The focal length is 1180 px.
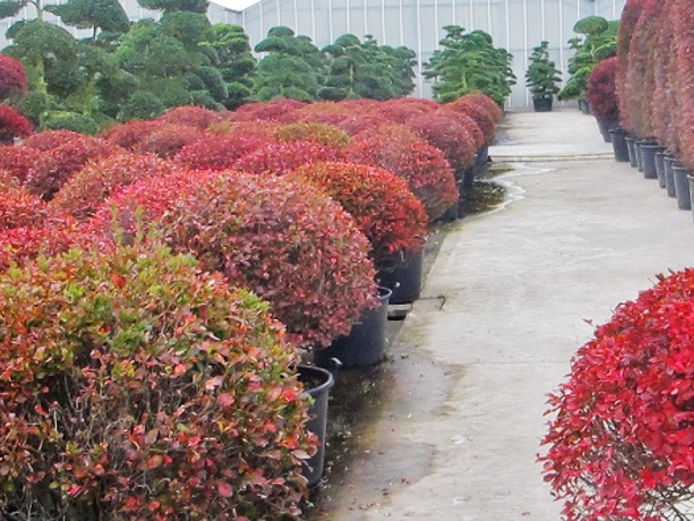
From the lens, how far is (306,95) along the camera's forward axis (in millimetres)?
27579

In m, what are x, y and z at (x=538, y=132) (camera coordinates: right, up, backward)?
(4.92, 3.29, -29.97)

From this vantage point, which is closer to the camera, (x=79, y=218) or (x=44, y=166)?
(x=79, y=218)

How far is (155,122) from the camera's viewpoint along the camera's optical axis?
15.6 metres

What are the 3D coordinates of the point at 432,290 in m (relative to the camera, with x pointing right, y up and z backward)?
(0.66, -0.23, -9.09)

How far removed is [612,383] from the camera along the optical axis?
9.21 feet

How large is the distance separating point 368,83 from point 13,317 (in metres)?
30.3

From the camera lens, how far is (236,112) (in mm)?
19244

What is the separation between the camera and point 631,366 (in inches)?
111

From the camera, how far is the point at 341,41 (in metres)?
33.1

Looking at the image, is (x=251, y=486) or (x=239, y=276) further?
(x=239, y=276)

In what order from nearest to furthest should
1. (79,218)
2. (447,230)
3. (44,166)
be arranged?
(79,218) < (44,166) < (447,230)

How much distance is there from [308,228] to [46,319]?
2225 millimetres

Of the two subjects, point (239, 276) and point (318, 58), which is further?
point (318, 58)

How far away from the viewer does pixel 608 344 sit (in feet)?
9.62

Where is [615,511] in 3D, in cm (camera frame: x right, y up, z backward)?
(59, -56, -258)

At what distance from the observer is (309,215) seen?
17.1 ft

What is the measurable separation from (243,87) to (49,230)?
22569mm

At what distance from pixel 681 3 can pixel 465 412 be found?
7.01 metres

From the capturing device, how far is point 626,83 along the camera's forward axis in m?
19.6

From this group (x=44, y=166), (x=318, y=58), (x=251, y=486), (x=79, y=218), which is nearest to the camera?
(x=251, y=486)

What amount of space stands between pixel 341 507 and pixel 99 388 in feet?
6.47

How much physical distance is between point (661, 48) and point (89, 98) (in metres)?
9.57
